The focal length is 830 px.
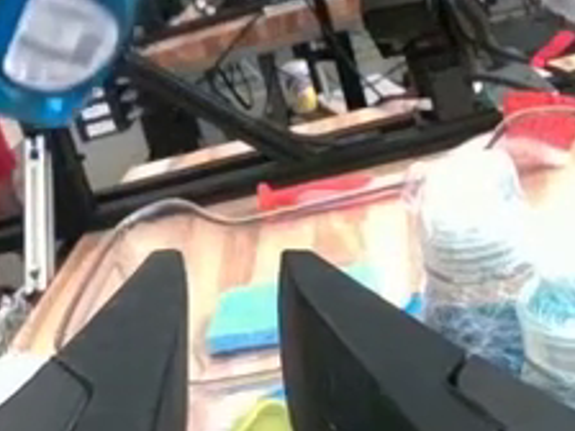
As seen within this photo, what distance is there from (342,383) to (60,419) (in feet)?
0.104

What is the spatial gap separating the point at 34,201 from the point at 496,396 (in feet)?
2.401

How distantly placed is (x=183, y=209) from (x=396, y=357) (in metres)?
0.713

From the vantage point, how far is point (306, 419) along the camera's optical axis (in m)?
0.098

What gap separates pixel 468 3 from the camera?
71.2 centimetres

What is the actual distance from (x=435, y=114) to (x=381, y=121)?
0.189ft

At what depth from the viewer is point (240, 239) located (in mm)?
684

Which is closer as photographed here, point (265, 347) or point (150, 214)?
point (265, 347)

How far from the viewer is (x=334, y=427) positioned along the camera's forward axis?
3.49 inches

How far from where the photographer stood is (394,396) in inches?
2.89

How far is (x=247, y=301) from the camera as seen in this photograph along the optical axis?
562mm

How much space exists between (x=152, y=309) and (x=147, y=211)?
0.718 metres

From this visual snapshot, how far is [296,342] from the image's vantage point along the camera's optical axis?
0.100 metres

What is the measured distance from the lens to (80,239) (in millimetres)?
804

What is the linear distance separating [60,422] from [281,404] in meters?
0.354

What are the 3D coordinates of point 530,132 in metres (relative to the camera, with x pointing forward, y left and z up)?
(0.623, -0.171, 0.061)

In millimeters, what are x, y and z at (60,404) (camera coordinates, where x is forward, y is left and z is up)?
(66, 18, -15)

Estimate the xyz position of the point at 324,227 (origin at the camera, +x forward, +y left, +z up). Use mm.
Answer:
(667, -27, -8)

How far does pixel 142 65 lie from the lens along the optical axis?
795 mm
